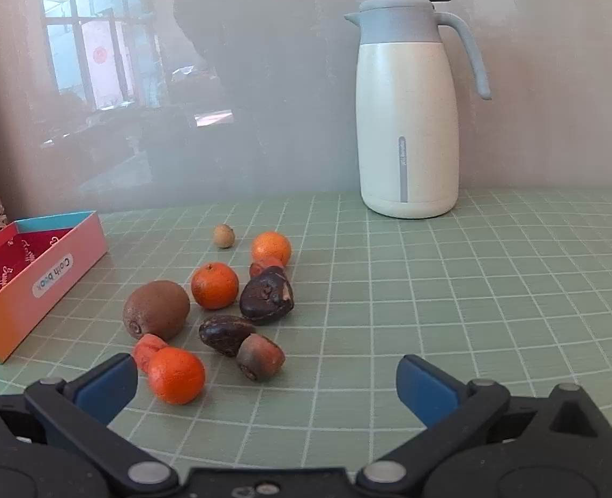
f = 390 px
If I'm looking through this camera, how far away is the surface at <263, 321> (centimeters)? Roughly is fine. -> 31 centimeters
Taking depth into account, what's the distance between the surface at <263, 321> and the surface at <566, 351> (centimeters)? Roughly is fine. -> 24 centimeters
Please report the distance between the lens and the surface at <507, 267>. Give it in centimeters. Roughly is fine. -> 35 centimeters
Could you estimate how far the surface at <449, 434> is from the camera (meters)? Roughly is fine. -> 0.07 meters
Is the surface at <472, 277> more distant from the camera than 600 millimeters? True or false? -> false
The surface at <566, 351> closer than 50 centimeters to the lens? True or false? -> true
